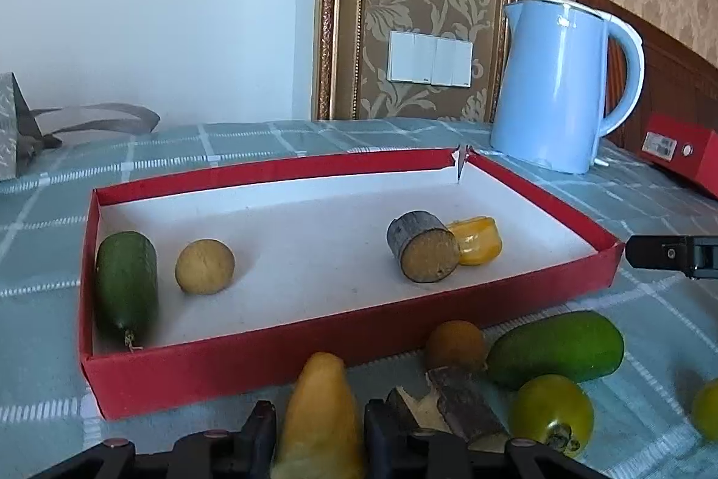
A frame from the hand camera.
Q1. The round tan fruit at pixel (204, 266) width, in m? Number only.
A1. 0.032

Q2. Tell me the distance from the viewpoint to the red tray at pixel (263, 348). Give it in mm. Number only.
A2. 172

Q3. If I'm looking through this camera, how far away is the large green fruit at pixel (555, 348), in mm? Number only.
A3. 180

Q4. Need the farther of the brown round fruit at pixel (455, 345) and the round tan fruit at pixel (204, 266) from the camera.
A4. round tan fruit

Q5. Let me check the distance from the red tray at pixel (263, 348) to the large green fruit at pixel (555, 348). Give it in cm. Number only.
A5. 12.5

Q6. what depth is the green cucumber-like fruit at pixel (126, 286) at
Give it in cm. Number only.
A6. 19.2

